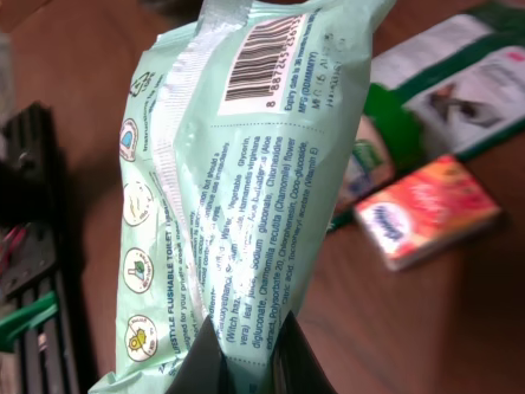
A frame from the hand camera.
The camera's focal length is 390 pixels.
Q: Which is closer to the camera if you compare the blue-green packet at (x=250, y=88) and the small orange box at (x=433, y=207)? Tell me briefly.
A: Looks like the blue-green packet.
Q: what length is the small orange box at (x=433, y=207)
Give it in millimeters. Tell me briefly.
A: Looks like 75 mm.
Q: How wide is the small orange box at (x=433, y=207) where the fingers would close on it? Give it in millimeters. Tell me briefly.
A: Roughly 52 mm.
